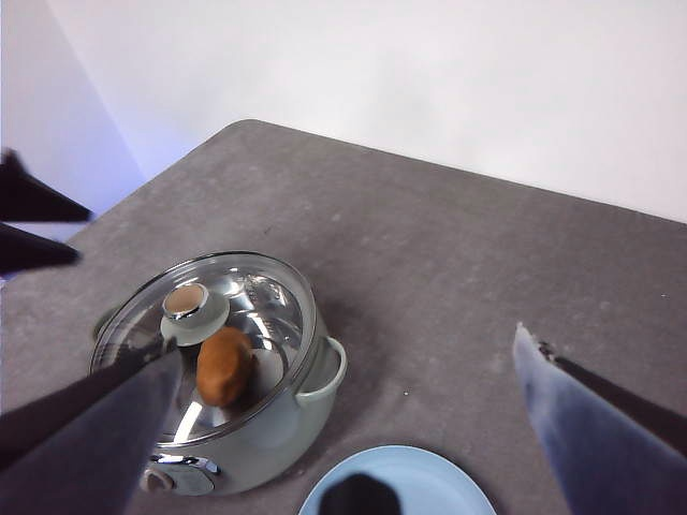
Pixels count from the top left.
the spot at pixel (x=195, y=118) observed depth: 1237 mm
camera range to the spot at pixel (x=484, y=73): 721 mm
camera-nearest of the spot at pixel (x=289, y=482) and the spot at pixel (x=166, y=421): the spot at pixel (x=166, y=421)
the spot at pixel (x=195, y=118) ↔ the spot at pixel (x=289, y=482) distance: 986 mm
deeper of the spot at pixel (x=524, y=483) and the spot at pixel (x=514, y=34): the spot at pixel (x=514, y=34)
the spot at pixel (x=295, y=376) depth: 459 mm
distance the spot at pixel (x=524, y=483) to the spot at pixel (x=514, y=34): 557 mm
